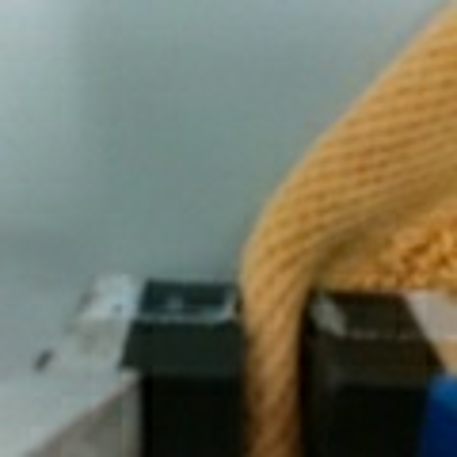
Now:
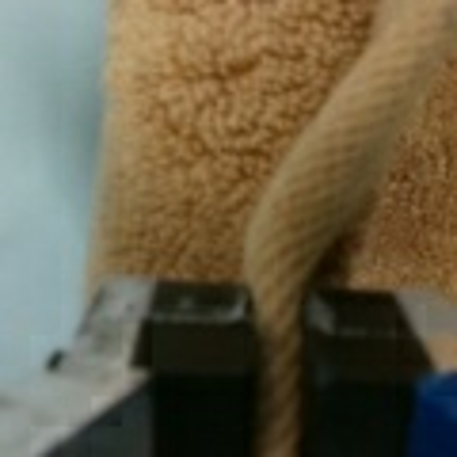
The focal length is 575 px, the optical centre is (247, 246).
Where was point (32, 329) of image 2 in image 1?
out of view
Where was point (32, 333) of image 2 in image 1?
out of view
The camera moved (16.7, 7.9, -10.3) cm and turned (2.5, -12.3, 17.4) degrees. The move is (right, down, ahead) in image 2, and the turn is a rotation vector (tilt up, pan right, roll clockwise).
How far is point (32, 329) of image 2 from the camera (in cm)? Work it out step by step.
In image 1: out of view, so can't triangulate
Depth by eye ≈ 19.7 cm
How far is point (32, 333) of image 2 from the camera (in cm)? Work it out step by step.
In image 1: out of view, so can't triangulate
Depth by eye ≈ 19.7 cm
